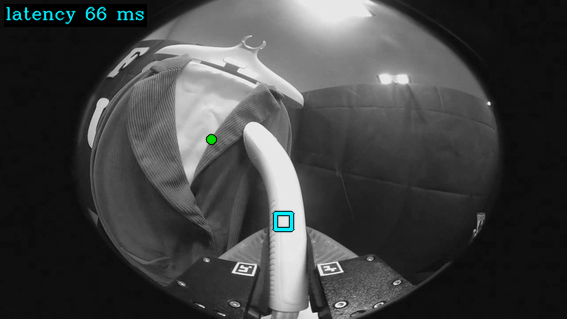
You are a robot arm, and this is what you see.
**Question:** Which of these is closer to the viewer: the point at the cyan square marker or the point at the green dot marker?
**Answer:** The closer one is the point at the cyan square marker.

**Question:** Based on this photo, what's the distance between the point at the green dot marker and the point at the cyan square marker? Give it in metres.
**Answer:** 0.149 meters

